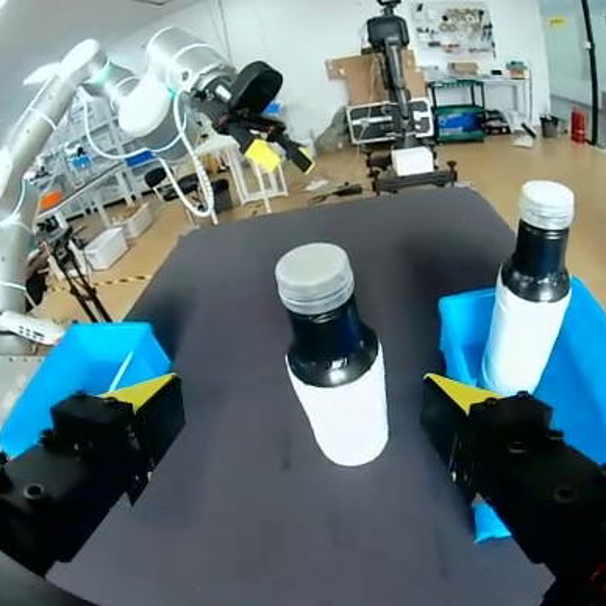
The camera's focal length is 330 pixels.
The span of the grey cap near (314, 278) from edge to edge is 3.8 cm.
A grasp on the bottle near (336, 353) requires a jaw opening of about 5.7 cm.
